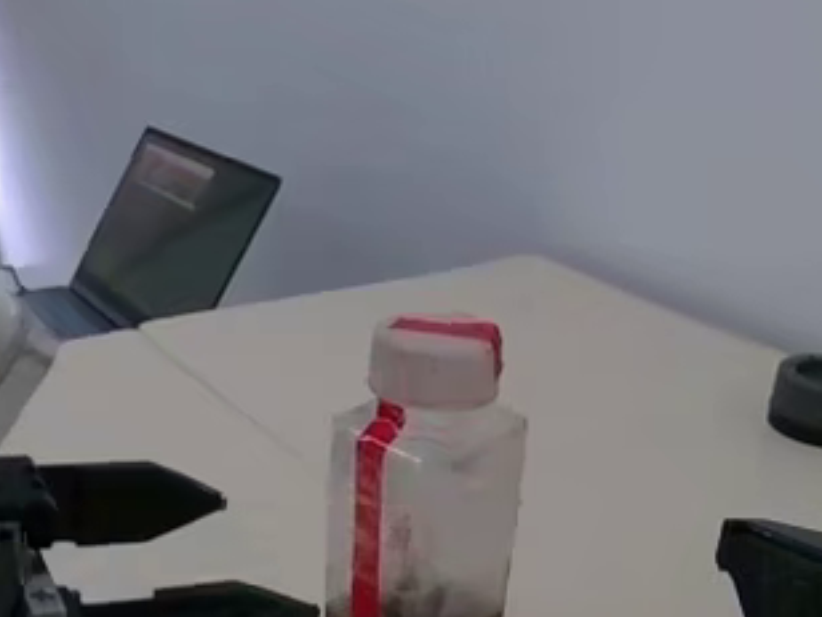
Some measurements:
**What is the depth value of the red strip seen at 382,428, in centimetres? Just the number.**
30.4

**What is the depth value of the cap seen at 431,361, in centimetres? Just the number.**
29.4

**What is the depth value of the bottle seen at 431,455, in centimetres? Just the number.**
29.8

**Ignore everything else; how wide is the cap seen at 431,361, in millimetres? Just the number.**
36

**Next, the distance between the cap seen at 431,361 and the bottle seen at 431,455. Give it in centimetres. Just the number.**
2.6

